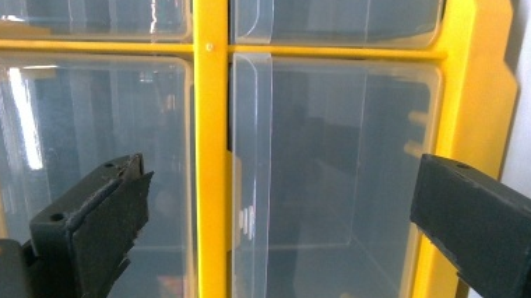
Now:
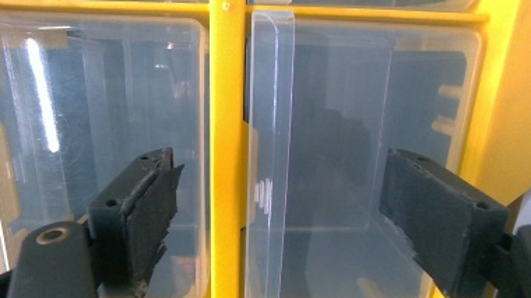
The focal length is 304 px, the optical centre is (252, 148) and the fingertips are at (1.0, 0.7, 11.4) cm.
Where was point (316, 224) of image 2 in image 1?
[299, 244]
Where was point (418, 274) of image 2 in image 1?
[396, 289]
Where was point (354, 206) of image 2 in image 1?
[336, 222]
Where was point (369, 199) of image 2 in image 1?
[351, 215]
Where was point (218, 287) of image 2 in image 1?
out of view
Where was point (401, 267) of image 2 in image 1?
[381, 282]
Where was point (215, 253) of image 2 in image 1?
[203, 275]
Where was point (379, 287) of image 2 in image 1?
out of view
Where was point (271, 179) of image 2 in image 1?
[254, 203]
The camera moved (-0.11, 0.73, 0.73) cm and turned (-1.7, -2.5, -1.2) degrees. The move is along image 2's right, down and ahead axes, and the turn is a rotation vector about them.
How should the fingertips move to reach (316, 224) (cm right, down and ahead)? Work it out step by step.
In image 1: (299, 244)
Lens distortion: small
With the camera's turn undone = (299, 244) rotated by (1.7, 2.5, 1.2) degrees = (310, 236)
Shift in y = 236 − 224 = 12 px
Pixels from centre = 236 − 148 = 88 px
Depth = (focal length × move down − pixels from centre × move ahead) ÷ shift = (304 × 0.73 − 88 × 0.73) ÷ 12 = (221.92 − 64.24) ÷ 12 = 157.68 ÷ 12 = 13.1 cm
Right of the camera = (x − centre x) × depth ÷ focal length = (316 − 252) × 13.1 ÷ 304 = 2.8 cm
Down from the camera = (y − centre y) × depth ÷ focal length = (224 − 148) × 13.1 ÷ 304 = 3.3 cm
Offset = (right, down, depth) − fingertips = (2.8, 3.3, 13.1) − (1.0, 0.7, 11.4) = (1.8, 2.6, 1.7) cm
Would closing now pinch that exact spot? no
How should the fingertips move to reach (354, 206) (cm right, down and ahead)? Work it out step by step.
In image 1: (336, 222)
Lens distortion: small
With the camera's turn undone = (336, 222) rotated by (1.7, 2.5, 1.2) degrees = (348, 215)
Shift in y = 215 − 206 = 9 px, too small to triangulate
Depth by eye ≈ 12.4 cm
Right of the camera = (x − centre x) × depth ÷ focal length = (354 − 252) × 12.4 ÷ 304 = 4.2 cm
Down from the camera = (y − centre y) × depth ÷ focal length = (206 − 148) × 12.4 ÷ 304 = 2.4 cm
Offset = (right, down, depth) − fingertips = (4.2, 2.4, 12.4) − (1.0, 0.7, 11.4) = (3.2, 1.7, 1.0) cm
Would closing now pinch that exact spot? no
